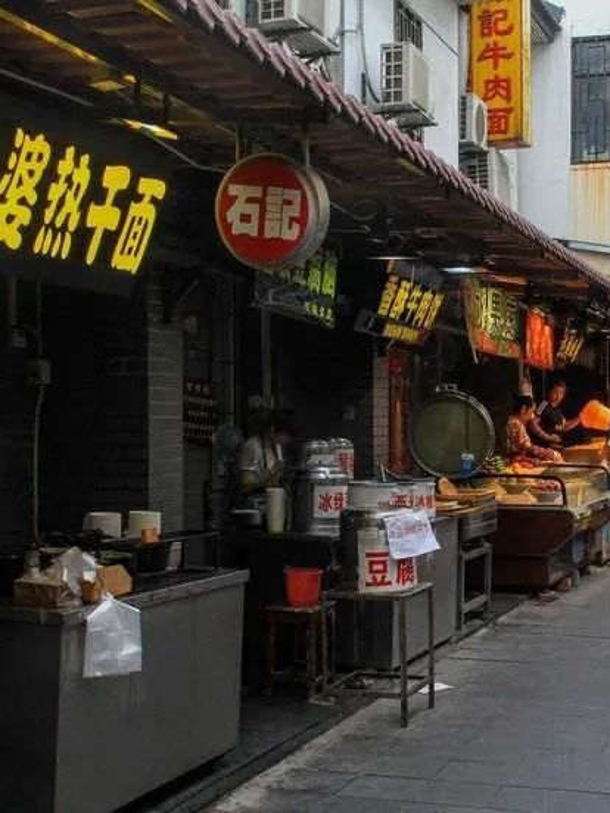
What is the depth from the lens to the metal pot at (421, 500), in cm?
749.2
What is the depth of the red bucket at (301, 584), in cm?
677.7
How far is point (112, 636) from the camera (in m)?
4.555
